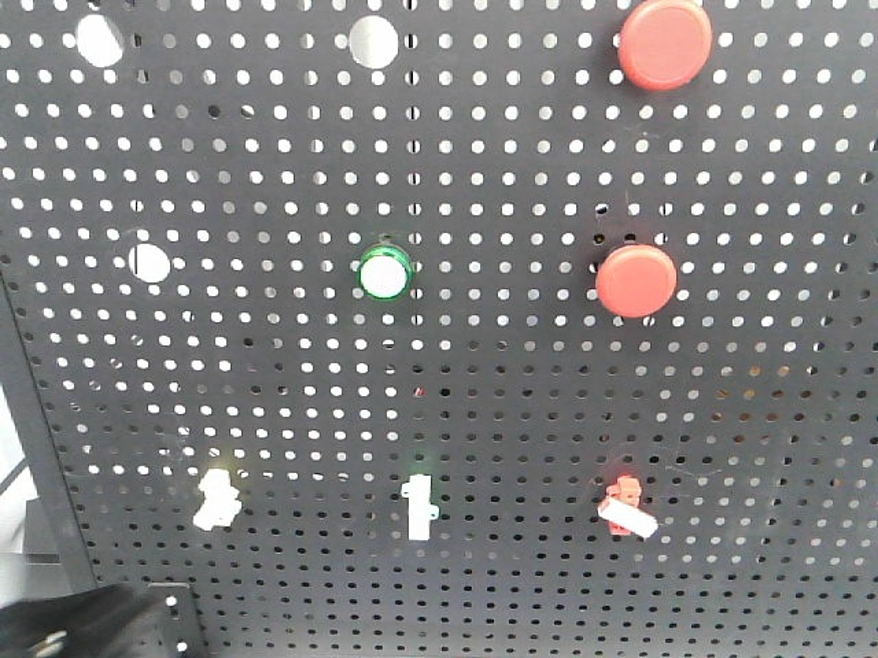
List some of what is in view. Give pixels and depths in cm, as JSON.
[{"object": "black perforated pegboard panel", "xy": [353, 328], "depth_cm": 37.4}, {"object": "green illuminated push button", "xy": [384, 272], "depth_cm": 34.6}]
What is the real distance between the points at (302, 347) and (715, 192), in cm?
23.4
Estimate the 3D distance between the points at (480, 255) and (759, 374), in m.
0.175
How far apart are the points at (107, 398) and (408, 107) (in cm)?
25.1
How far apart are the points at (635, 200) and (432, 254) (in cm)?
10.6
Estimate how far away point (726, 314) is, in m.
0.367
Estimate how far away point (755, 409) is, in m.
0.393
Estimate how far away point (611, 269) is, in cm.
33.0
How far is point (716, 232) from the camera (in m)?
0.346
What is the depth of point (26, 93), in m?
0.325
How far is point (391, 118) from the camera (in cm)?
32.3
